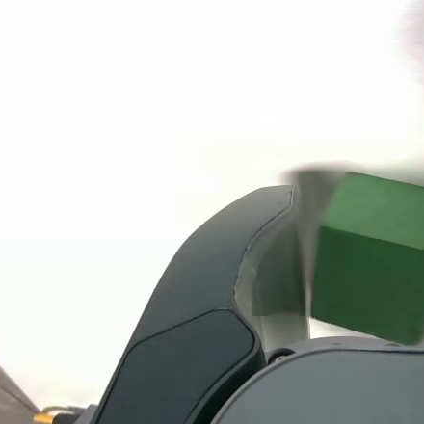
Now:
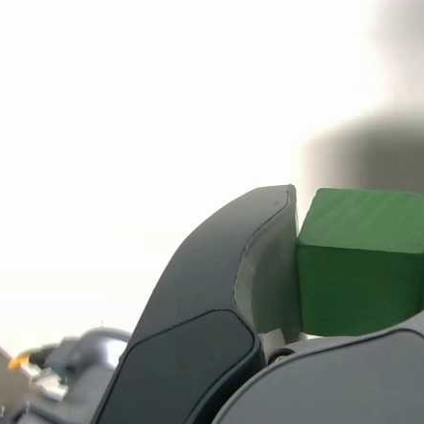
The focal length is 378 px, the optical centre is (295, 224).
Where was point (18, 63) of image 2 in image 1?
[63, 137]
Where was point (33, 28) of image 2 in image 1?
[81, 104]
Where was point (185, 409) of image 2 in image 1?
on the gripper
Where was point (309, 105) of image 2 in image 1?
hidden
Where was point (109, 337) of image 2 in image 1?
hidden
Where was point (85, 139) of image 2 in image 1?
[129, 223]
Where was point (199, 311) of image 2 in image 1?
on the gripper
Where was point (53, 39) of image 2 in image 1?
[102, 117]
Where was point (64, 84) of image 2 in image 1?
[110, 165]
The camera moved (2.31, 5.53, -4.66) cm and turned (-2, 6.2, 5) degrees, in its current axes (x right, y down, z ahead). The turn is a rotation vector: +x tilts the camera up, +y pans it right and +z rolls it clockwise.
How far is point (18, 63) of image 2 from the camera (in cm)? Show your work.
Same point in image 1: (63, 137)
Lens distortion: small
With the camera's turn undone = (63, 137) rotated by (2, -6.2, -5) degrees = (-8, 140)
Parallax in y = 140 - 63 = 77 px
Pixels from centre = 140 - 224 = -84 px
Depth = (focal length * move down - pixels from centre * move ahead) / parallax = (378 * 5.53 - (-84) * (-4.66)) / 77 = (2090.34 - 391.44) / 77 = 1698.9 / 77 = 22.1 cm
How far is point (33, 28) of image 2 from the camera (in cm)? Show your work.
Same point in image 1: (81, 104)
Lens distortion: small
With the camera's turn undone = (81, 104) rotated by (2, -6.2, -5) degrees = (9, 103)
Parallax in y = 103 - 28 = 75 px
Pixels from centre = 103 - 224 = -121 px
Depth = (focal length * move down - pixels from centre * move ahead) / parallax = (378 * 5.53 - (-121) * (-4.66)) / 75 = (2090.34 - 563.86) / 75 = 1526.48 / 75 = 20.4 cm
